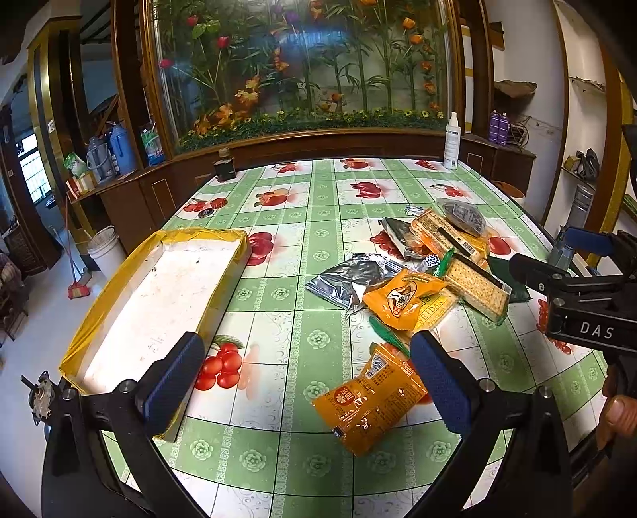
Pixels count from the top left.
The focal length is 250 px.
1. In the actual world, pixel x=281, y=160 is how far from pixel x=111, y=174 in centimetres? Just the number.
121.1
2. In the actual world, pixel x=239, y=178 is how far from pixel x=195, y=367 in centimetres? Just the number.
65.6
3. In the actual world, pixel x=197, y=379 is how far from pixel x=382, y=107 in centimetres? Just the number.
150.8
